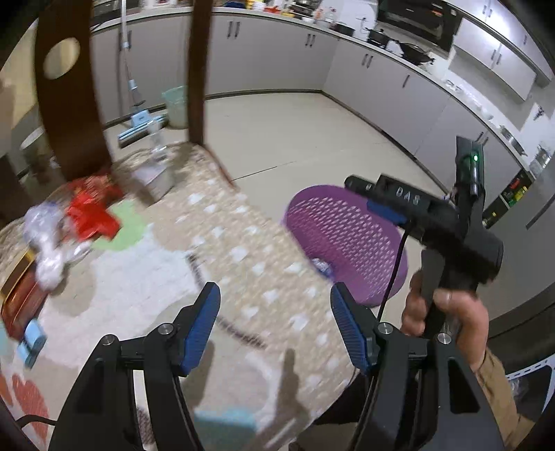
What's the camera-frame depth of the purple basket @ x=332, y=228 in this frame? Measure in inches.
16.5 in.

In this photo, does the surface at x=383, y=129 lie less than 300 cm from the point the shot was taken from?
Yes.

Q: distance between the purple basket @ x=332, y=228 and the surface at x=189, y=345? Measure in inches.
15.2 in.

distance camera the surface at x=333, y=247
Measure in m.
0.451 m.

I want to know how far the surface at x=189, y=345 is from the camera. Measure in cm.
6.5 cm.

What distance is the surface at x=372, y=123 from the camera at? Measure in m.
1.692 m.

